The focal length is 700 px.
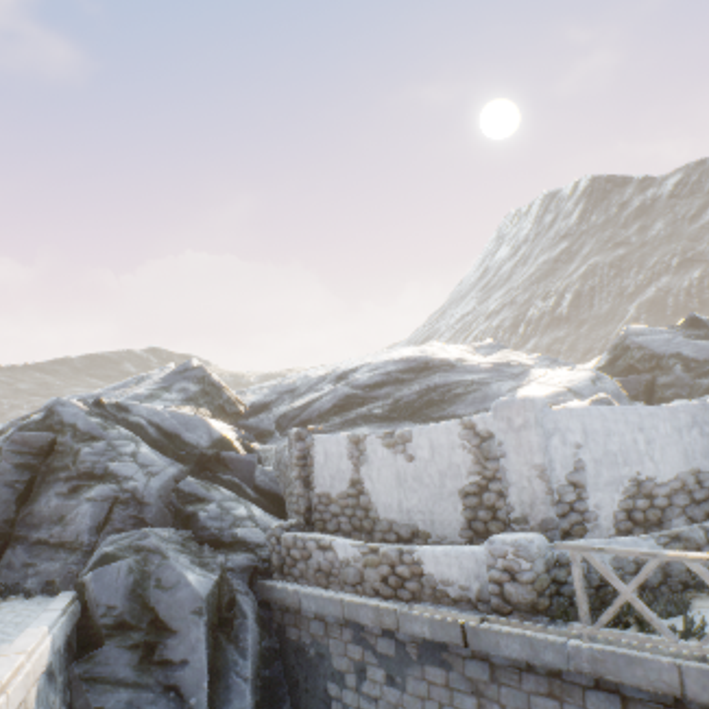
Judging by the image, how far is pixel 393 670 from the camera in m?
11.9

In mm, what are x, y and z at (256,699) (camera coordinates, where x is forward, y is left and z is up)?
(13562, 1985, -6717)

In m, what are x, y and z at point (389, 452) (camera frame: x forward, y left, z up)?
(13.87, -0.59, -1.95)

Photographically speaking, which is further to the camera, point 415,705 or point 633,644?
point 415,705

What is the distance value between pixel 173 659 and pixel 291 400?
50.3ft

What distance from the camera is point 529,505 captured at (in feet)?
37.4

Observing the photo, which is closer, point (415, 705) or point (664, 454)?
point (415, 705)

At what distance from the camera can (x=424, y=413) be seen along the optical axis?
26.2 metres

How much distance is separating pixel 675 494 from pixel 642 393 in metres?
19.8

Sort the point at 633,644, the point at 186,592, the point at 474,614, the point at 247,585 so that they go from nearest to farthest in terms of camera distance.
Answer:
1. the point at 633,644
2. the point at 474,614
3. the point at 186,592
4. the point at 247,585

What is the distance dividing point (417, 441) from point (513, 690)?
448 cm

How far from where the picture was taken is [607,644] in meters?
9.11

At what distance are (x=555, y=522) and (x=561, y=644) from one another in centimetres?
230

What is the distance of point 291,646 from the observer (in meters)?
14.2

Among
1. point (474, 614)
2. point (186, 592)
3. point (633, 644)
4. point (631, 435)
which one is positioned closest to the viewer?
point (633, 644)

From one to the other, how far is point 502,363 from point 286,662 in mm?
18076

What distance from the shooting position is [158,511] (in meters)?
15.7

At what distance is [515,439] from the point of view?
1158 centimetres

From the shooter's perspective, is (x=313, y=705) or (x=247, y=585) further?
(x=247, y=585)

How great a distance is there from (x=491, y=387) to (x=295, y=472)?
42.8 ft

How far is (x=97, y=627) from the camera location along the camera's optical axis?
45.0ft

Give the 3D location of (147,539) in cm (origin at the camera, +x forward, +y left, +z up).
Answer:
(1460, 451, -401)

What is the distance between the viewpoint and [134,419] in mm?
18270
